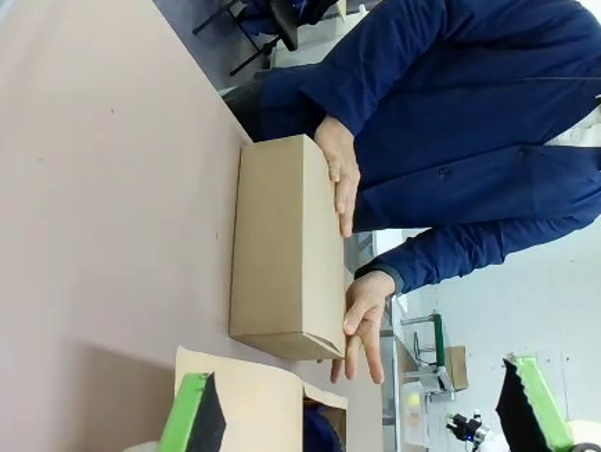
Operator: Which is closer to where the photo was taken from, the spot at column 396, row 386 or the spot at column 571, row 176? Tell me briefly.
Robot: Should be the spot at column 571, row 176.
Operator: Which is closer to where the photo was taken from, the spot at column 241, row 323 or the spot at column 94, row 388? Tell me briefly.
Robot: Should be the spot at column 94, row 388.
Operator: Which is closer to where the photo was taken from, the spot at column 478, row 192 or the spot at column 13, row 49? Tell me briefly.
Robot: Should be the spot at column 13, row 49.
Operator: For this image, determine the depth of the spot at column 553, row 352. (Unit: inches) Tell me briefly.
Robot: Depth: 139.9 inches.
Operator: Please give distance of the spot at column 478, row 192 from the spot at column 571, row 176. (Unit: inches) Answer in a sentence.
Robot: It comes to 6.2 inches.
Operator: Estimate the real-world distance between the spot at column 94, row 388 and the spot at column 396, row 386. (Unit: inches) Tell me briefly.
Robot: About 73.8 inches apart.
